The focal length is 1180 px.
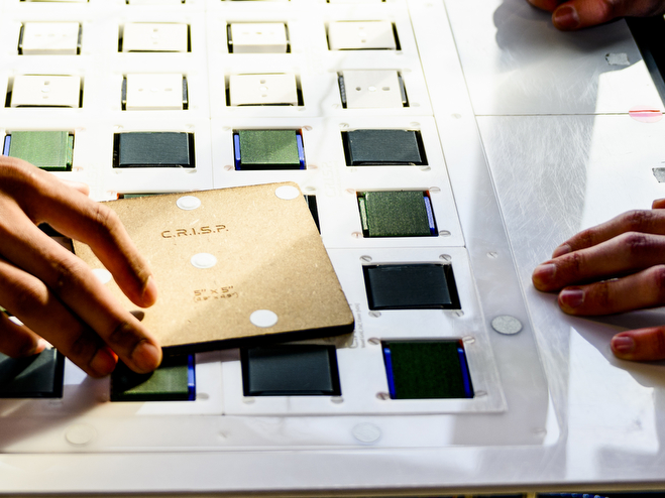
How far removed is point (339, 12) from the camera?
1095 millimetres

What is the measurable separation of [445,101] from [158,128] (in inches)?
9.5

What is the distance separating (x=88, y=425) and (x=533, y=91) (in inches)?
20.3

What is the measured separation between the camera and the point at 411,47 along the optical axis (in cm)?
106

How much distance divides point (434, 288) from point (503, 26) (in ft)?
1.27

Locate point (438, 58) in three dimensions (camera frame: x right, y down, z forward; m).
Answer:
(0.09, -0.17, 1.05)

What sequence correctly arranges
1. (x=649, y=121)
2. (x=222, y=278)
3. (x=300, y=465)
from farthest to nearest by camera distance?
(x=649, y=121) > (x=222, y=278) > (x=300, y=465)

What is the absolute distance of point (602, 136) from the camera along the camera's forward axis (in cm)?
97

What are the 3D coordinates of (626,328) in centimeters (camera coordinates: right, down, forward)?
(19, 5, 79)

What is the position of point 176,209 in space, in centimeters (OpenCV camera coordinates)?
(-11, -3, 85)

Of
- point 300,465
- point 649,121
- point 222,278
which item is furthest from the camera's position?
point 649,121

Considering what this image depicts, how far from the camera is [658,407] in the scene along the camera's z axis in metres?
0.73

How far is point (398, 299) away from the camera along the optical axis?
2.62 ft

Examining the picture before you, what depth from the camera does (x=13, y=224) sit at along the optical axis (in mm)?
712

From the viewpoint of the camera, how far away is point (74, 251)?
0.81 m

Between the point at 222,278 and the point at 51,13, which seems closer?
the point at 222,278

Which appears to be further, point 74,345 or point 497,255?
point 497,255

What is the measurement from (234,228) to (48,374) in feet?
0.60

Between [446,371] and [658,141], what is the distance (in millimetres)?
332

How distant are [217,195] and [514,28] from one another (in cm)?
38

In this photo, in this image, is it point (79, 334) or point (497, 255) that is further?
point (497, 255)

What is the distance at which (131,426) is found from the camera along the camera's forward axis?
0.69 metres

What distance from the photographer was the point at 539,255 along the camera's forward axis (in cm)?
84
